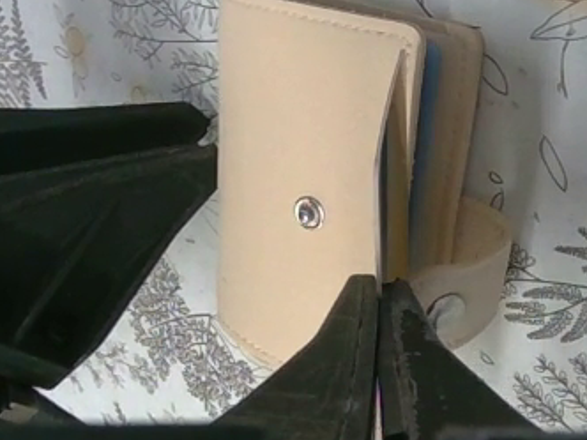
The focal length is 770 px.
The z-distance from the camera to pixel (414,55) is 165 millimetres.
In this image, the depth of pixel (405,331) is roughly 108 millimetres.
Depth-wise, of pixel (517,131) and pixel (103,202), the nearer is pixel (517,131).
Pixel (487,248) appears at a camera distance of 176 millimetres.
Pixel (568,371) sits 180 millimetres from the camera.
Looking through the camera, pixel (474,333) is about 187 millimetres away.
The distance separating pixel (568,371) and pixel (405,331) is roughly 91 millimetres.
